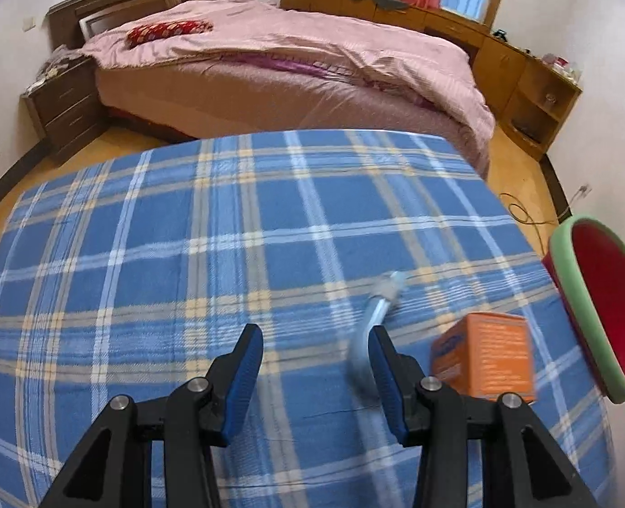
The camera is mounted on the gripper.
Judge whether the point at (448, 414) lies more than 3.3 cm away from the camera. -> Yes
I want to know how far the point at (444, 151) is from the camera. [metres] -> Approximately 0.299 m
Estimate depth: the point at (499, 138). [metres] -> Approximately 1.780 m
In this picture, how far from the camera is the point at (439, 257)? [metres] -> Approximately 0.195 m
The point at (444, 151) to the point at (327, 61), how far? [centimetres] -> Approximately 58.1 cm
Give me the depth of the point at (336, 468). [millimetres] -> Approximately 109 mm
